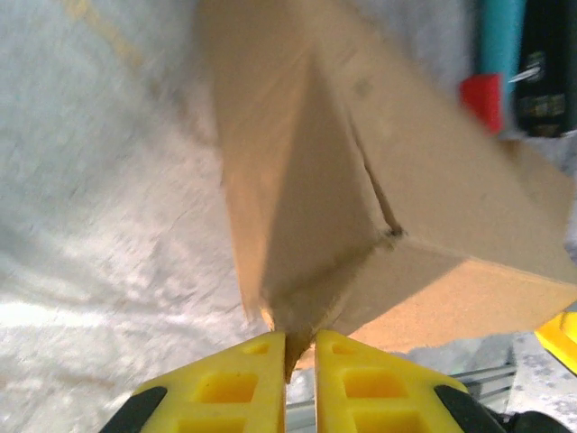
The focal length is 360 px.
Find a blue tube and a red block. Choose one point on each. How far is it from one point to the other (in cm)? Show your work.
Blue tube: pixel (501, 15), depth ≈ 34.1 cm
Red block: pixel (480, 90), depth ≈ 35.0 cm
Difference in the image plane ≈ 7.2 cm
Depth difference = 35.0 - 34.1 = 0.9 cm
Distance = √(difference in the image plane² + depth difference²) = √(7.2² + 0.9²) = 7.3 cm
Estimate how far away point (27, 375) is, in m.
0.159
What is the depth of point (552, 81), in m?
0.409
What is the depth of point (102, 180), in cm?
16.4
